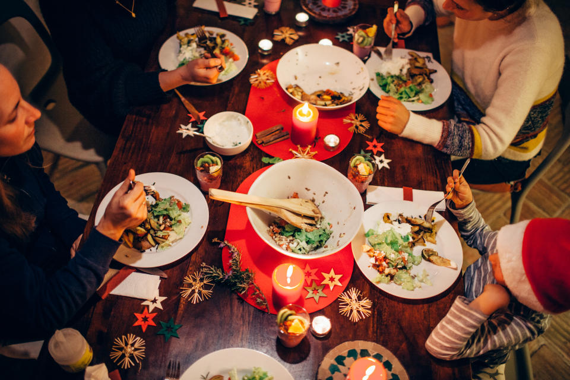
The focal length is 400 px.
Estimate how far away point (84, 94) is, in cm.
120.2
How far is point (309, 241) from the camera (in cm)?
92.2
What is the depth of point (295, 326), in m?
0.805
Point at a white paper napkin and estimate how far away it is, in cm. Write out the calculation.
Position in the image: (399, 196)
Edge pixels: (366, 193), (444, 200)
Span in pixels = sqrt((444 - 366)^2 + (200 - 193)^2) = 78 px
Physical span: about 20.3 cm
Depth = focal length * physical span / span in pixels = 400 * 20.3 / 78 = 104.1 cm
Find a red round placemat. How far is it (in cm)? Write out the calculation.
Position in the image: (274, 257)
Edge pixels: (227, 225), (339, 293)
Span in pixels = sqrt((339 - 227)^2 + (293 - 225)^2) = 131 px
Physical span: about 30.6 cm
Depth = focal length * physical span / span in pixels = 400 * 30.6 / 131 = 93.4 cm
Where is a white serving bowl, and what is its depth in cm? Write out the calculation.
Position in the image: (310, 188)
Edge pixels: (254, 182), (361, 219)
Span in pixels = sqrt((361 - 254)^2 + (219 - 182)^2) = 113 px
Physical span: about 26.5 cm
Depth = focal length * physical span / span in pixels = 400 * 26.5 / 113 = 93.8 cm
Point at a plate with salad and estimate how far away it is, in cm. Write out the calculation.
Position in the image: (162, 222)
Edge pixels: (126, 263), (193, 185)
Span in pixels = sqrt((193 - 126)^2 + (263 - 185)^2) = 103 px
Physical span: about 24.3 cm
Depth = focal length * physical span / span in pixels = 400 * 24.3 / 103 = 94.4 cm
